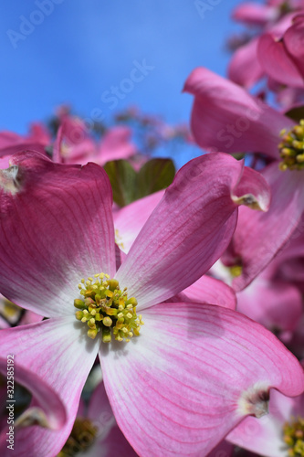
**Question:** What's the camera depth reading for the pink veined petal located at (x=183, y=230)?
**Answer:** 124 mm

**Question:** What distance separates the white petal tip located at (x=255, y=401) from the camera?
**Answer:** 115 mm

